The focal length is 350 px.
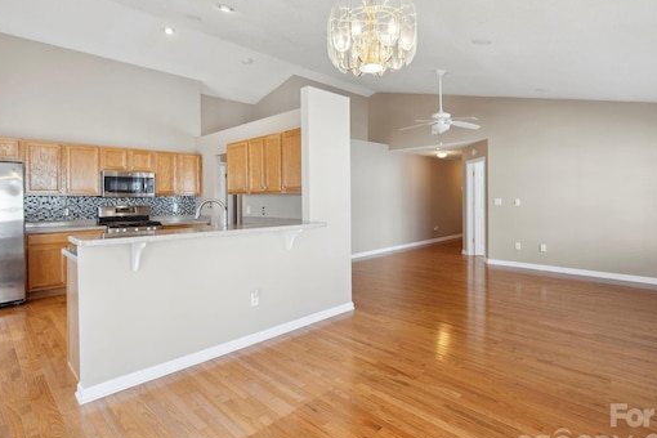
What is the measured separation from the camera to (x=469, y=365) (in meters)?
2.80

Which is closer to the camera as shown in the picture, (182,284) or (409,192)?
(182,284)

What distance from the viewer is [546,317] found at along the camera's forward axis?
12.6ft

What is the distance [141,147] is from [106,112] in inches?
28.5

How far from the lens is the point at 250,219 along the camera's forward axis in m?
5.81

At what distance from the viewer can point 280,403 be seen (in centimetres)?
230

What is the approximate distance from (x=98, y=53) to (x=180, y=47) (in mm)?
1258

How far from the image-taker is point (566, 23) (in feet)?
9.33

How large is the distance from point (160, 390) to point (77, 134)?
473 centimetres

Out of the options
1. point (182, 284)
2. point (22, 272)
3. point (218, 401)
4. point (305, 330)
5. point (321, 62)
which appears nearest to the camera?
point (218, 401)

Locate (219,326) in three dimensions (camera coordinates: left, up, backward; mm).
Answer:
(927, -911, -3025)

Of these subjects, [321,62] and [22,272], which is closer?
[22,272]

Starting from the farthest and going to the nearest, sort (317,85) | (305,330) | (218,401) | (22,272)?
1. (317,85)
2. (22,272)
3. (305,330)
4. (218,401)

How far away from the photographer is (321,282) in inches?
152

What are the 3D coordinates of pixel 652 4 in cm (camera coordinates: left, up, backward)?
(-224, 149, -233)

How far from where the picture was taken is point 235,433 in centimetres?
202

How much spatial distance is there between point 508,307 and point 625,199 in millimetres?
2990

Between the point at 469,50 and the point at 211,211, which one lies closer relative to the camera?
the point at 469,50

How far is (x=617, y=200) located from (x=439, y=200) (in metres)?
4.75

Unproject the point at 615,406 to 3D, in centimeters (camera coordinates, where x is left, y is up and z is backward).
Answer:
(-181, -118, -224)

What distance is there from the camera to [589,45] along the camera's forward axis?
3.18 m

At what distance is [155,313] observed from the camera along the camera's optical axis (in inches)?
105

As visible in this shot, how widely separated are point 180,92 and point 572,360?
6.91 m
